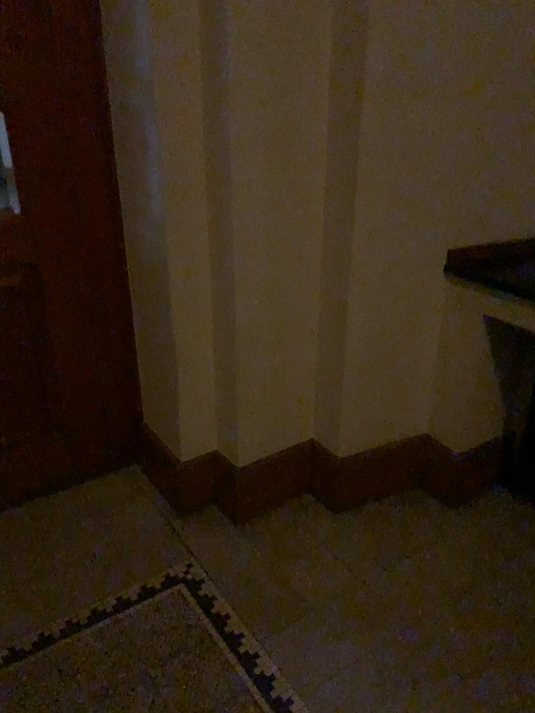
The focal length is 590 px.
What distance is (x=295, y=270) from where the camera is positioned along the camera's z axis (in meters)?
1.95

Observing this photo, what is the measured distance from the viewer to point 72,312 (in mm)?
2107

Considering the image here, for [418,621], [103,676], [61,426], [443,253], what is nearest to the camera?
[103,676]

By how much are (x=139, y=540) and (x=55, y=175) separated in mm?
1279

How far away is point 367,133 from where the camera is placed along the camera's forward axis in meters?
1.70

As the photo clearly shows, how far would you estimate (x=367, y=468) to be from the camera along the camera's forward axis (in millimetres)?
2223

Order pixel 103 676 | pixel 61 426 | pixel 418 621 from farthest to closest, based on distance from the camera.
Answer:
1. pixel 61 426
2. pixel 418 621
3. pixel 103 676

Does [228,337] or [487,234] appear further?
[487,234]

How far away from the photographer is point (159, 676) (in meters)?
1.61

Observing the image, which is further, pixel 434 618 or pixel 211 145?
pixel 434 618

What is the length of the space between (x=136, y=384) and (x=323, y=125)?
1.17 m

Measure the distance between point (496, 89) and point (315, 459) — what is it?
1.41 meters

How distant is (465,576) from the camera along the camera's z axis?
1942 millimetres

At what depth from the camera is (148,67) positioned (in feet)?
5.51

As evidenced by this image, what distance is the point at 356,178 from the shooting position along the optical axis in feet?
5.73

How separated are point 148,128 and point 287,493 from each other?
4.53 ft

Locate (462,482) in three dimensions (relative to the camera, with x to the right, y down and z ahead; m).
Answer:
(0.75, 0.51, 2.26)

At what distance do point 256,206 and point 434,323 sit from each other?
79cm

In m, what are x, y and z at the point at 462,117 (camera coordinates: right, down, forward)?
(0.61, -0.72, 1.82)

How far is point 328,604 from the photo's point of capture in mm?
1838

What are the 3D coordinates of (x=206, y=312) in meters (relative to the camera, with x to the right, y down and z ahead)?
(-0.20, -0.12, 1.94)

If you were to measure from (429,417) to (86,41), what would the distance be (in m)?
1.73

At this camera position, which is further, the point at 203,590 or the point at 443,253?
the point at 443,253
